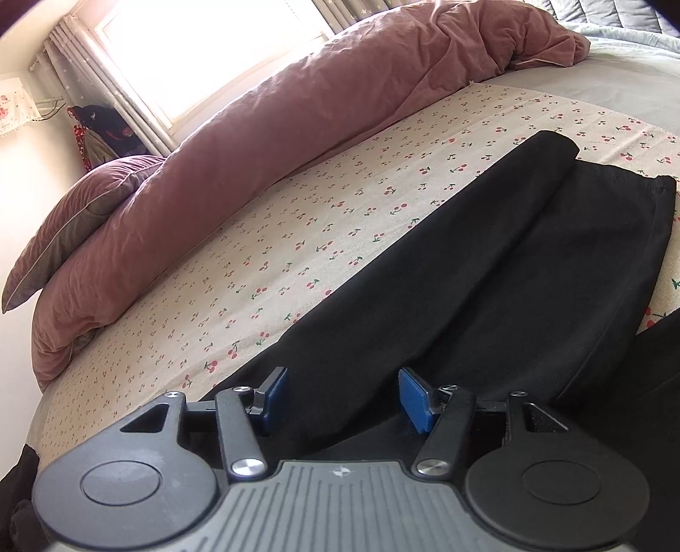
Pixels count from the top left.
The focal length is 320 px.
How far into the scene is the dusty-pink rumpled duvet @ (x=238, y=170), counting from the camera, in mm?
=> 470
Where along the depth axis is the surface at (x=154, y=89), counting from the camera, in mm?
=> 1654
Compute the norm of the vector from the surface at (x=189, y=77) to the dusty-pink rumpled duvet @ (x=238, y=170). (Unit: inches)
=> 81.9
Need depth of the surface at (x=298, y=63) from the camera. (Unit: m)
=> 0.477
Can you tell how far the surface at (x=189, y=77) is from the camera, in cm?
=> 166.8
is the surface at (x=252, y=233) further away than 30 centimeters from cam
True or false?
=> true
